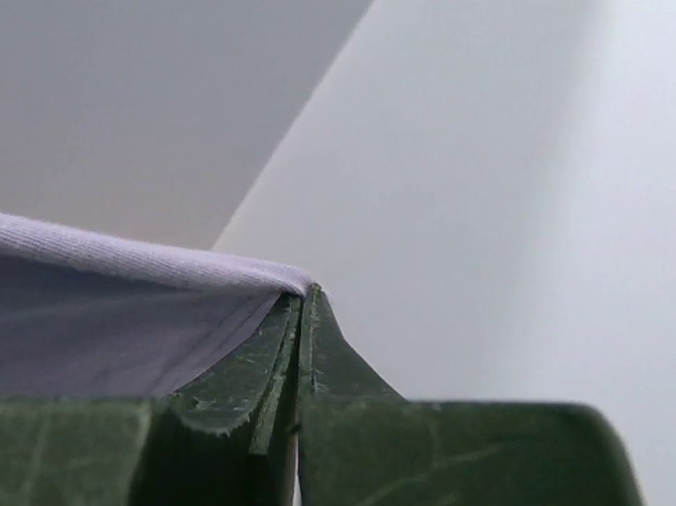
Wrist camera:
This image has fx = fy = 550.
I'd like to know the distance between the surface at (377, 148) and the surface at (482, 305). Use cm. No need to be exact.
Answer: 22 cm.
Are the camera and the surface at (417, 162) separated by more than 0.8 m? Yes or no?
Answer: No.
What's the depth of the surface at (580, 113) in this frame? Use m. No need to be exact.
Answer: 0.47 m.
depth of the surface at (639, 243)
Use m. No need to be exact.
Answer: 0.42 m.
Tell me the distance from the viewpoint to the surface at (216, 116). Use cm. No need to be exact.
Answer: 69 cm.
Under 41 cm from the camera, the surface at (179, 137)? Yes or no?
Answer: No.
